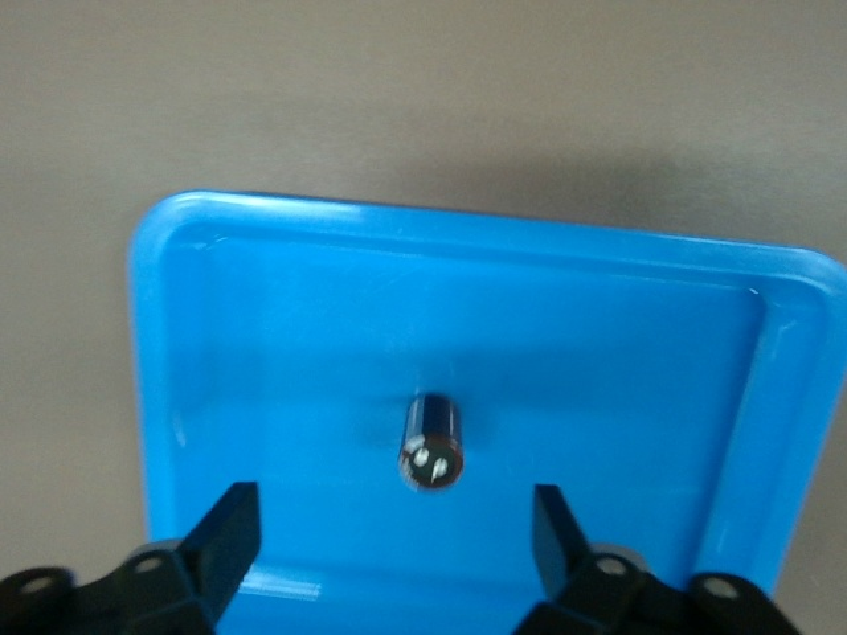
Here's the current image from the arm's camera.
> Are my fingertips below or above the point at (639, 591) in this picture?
above
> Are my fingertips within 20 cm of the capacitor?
yep
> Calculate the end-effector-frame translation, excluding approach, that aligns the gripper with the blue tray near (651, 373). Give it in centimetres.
12.9 cm to the right and 2.6 cm up
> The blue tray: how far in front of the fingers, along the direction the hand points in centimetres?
about 11.0 cm
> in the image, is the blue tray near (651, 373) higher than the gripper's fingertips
yep
